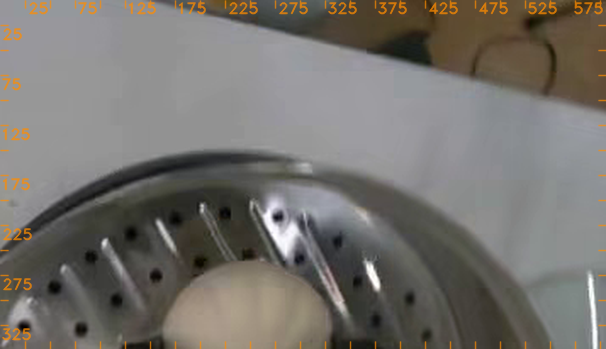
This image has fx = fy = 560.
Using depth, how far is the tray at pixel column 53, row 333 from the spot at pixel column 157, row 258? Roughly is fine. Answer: 6 cm
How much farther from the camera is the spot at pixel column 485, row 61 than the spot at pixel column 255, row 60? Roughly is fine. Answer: 85 cm
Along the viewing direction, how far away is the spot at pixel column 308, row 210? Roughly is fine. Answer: 27 cm
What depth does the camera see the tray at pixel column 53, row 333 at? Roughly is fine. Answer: 24 cm
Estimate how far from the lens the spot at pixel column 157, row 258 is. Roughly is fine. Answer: 26 cm
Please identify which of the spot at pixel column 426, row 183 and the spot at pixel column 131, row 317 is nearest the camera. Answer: the spot at pixel column 131, row 317
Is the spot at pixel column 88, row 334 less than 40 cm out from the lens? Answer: yep
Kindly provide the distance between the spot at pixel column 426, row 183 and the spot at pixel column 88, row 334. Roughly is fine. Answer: 30 cm
